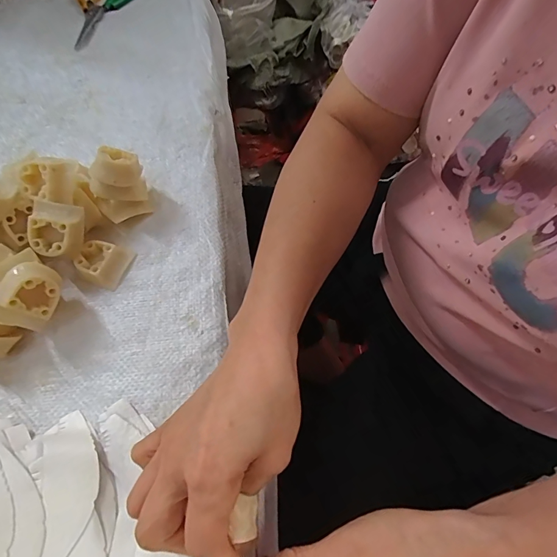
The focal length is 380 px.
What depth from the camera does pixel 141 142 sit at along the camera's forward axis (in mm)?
394

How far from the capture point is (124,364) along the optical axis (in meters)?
0.282

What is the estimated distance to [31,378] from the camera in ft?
0.925

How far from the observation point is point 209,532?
17.6cm

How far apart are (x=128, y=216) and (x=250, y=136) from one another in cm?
104.7

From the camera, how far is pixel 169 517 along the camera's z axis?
19.0cm

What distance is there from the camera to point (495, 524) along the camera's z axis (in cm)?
19.8

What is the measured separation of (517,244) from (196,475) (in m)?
0.213

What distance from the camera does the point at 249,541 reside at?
0.200 metres

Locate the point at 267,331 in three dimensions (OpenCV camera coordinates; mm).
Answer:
(-6, 30, 215)

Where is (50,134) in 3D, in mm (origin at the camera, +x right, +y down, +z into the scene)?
(-247, -156, 410)

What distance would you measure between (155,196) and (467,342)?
30.0cm

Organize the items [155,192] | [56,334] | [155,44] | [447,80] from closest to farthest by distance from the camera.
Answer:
[447,80]
[56,334]
[155,192]
[155,44]

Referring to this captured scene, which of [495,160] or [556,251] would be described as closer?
[556,251]

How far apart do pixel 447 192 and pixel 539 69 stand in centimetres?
10.1

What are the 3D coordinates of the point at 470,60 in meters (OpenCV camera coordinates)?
(0.111, -0.126, 0.218)

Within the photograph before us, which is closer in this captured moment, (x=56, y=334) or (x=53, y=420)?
(x=53, y=420)

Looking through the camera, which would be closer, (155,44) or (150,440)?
(150,440)

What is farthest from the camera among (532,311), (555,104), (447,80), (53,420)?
(53,420)

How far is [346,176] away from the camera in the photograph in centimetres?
27.1

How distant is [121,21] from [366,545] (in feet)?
2.109

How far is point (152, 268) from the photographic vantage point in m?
0.321

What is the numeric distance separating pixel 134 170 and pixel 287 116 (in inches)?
45.38
